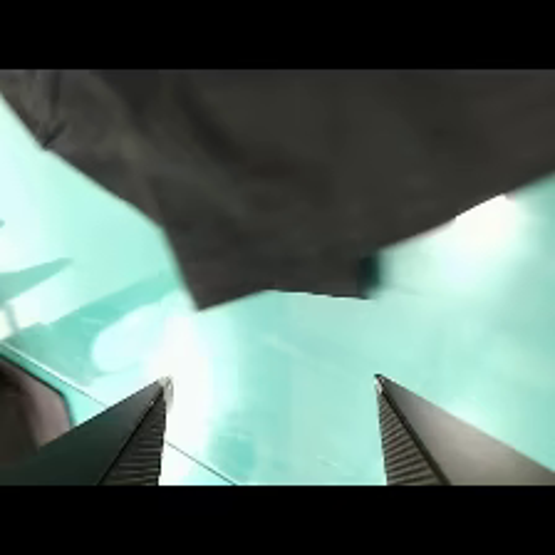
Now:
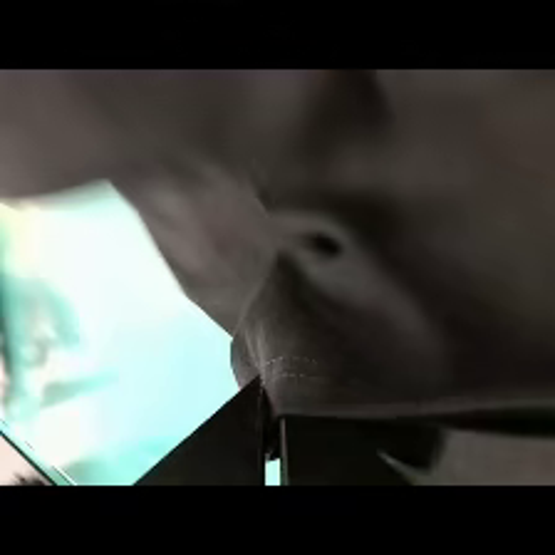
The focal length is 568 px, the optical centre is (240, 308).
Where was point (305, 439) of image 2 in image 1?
on the gripper
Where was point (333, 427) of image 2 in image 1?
on the gripper
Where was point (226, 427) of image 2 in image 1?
on the gripper
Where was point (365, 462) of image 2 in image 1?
on the gripper
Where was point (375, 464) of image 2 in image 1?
on the gripper
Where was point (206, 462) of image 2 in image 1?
on the gripper
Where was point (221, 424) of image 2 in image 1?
on the gripper
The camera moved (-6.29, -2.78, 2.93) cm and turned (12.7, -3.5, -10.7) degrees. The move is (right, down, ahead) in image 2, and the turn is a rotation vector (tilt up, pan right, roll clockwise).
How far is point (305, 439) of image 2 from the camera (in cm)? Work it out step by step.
Same point in image 1: it moves with the camera, so can't triangulate
Depth ≈ 12.7 cm
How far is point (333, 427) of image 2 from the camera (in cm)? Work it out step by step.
Same point in image 1: it moves with the camera, so can't triangulate
Depth ≈ 12.9 cm
